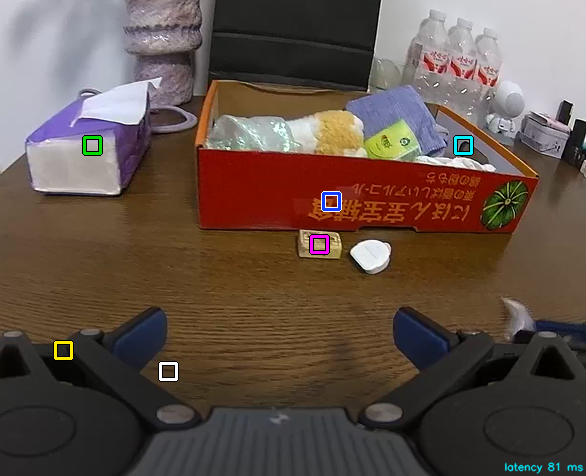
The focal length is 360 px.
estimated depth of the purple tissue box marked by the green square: 265 millimeters.
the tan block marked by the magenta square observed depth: 264 millimeters.
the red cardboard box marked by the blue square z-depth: 274 millimeters.
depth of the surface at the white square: 175 millimeters.
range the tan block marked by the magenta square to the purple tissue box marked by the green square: 210 millimeters.
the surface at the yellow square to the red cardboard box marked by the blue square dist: 223 millimeters.
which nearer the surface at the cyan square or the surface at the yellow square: The surface at the yellow square.
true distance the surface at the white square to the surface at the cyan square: 427 millimeters.
